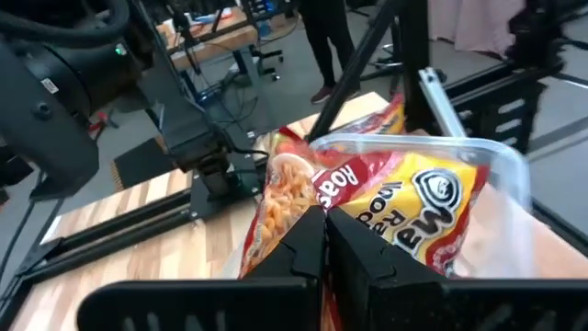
[request] Farther one, the surface at (230, 178) or the surface at (162, 181)?
[reply] The surface at (162, 181) is the more distant one.
[request] Quick check: how far is the surface at (541, 251) from the surface at (332, 201)?
[reply] 12.4 inches
[request] closer to camera: the surface at (541, 251) or the surface at (332, 201)?
[reply] Looks like the surface at (332, 201).
[request] what is distance of the surface at (220, 194) to the camera
[reply] Around 19.6 inches.
